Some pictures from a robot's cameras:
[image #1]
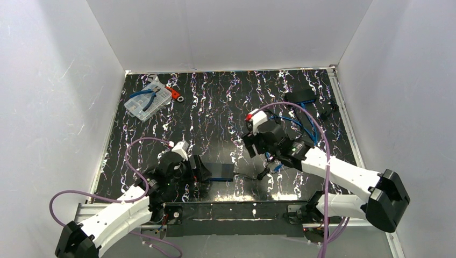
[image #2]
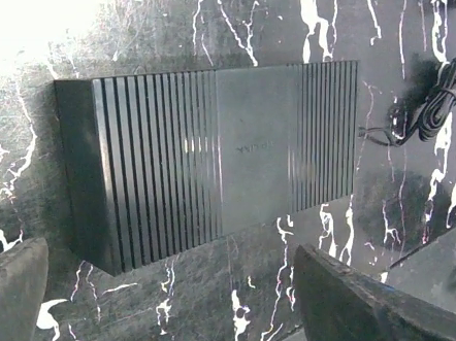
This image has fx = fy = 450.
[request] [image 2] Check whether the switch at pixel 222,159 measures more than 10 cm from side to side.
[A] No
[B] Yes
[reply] [A]
